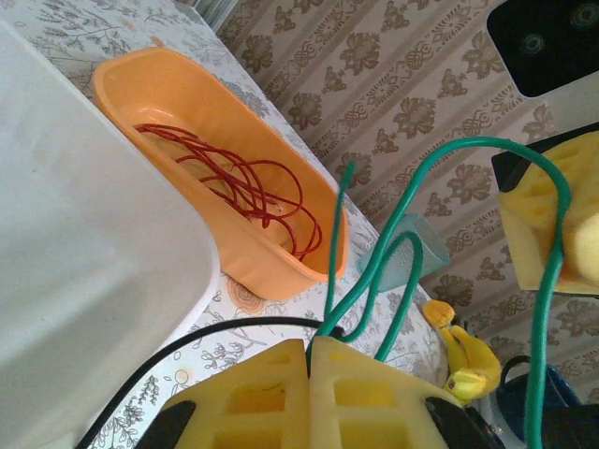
Q1. The point at (124, 224) is how far from the camera? Tell me briefly.
A1. About 24 centimetres.

Q2. How far away from the viewer does the point at (431, 292) sit? Tell me briefly.
A2. Approximately 66 centimetres.

Q3. Need depth of the point at (504, 242) from the camera. Tell me briefly.
A3. Looks like 59 centimetres.

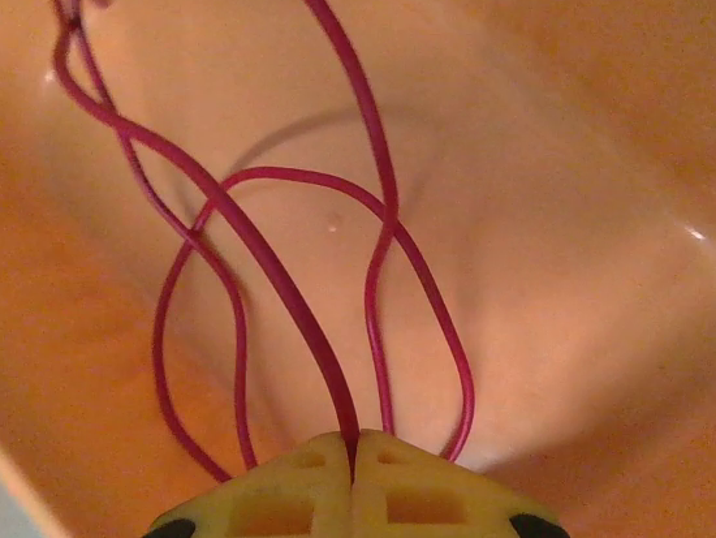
Q4. The point at (125, 233) is how far from the camera? Tell me briefly.
A4. About 17 centimetres.

Q5. How far away from the viewer does the point at (645, 291) sit? Tell me briefly.
A5. Approximately 13 centimetres.

Q6. Need depth of the point at (227, 338) from the camera. Tell me briefly.
A6. Looks like 16 centimetres.

